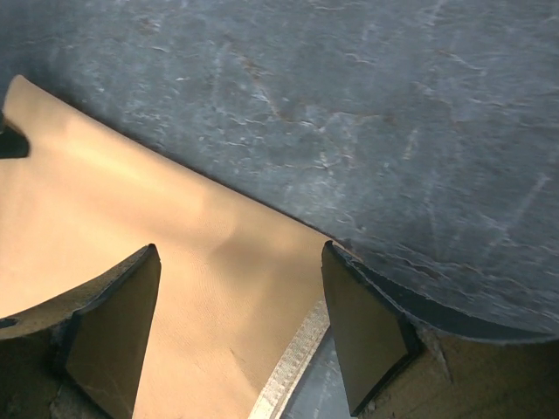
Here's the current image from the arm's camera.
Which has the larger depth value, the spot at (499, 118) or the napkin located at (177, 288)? the napkin located at (177, 288)
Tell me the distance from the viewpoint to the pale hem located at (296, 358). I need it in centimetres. ~16.3 centimetres
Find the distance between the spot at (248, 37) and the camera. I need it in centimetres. ~17.3 centimetres
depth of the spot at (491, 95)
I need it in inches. ~5.4 inches
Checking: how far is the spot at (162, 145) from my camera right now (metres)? ~0.193 metres
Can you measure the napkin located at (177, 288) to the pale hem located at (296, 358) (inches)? ~2.7 inches
